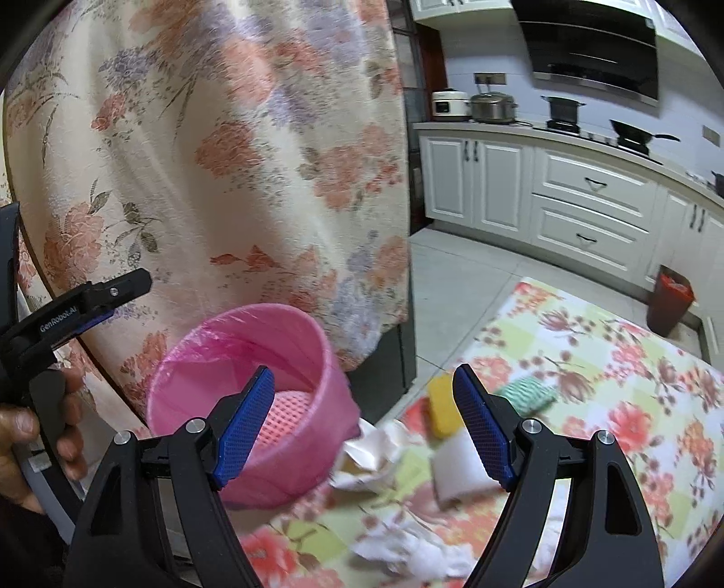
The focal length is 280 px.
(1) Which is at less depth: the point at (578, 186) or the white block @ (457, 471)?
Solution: The white block @ (457, 471).
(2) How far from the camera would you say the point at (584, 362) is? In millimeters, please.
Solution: 272 millimeters.
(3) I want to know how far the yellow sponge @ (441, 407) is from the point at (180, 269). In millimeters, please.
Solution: 352 millimeters.
